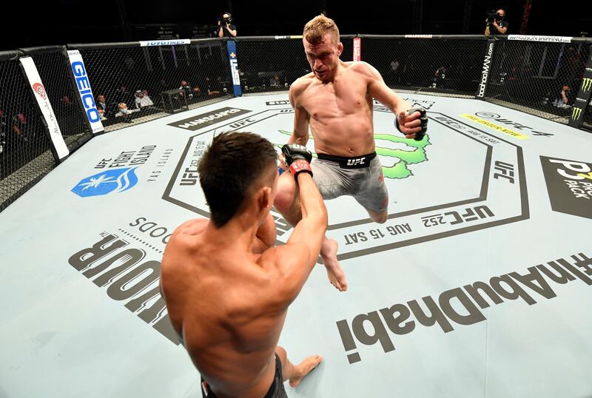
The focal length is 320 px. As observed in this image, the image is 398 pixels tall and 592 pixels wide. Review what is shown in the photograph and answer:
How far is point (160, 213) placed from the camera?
3326mm

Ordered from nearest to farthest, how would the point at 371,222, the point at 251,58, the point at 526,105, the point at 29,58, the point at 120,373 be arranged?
the point at 120,373
the point at 371,222
the point at 29,58
the point at 526,105
the point at 251,58

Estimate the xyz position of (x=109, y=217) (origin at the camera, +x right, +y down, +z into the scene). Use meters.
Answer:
(-1.94, 0.20, 3.30)

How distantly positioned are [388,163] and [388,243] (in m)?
1.84

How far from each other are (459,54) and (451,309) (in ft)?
30.0

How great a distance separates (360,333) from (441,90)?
8249 mm

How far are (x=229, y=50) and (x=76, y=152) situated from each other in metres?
4.36

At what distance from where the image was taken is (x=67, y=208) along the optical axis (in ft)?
11.6

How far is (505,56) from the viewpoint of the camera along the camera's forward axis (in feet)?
23.3

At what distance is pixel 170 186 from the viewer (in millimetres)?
3883

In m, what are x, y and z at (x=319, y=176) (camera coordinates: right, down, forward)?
(0.16, -0.16, 2.21)

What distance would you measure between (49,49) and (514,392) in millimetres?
6557

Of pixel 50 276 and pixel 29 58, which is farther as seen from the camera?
pixel 29 58

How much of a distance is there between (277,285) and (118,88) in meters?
9.24

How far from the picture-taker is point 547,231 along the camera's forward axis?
286 cm

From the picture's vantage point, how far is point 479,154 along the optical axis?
4.53 m

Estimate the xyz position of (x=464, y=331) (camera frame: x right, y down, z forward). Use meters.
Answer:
(1.06, 0.83, 1.99)

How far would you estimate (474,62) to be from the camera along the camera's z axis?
8.86 m

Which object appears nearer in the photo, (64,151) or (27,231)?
(27,231)

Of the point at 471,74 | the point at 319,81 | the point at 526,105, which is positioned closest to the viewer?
the point at 319,81

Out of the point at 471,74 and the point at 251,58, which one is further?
the point at 251,58

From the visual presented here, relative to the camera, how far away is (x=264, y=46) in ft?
33.9

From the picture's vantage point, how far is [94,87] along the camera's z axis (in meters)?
8.23
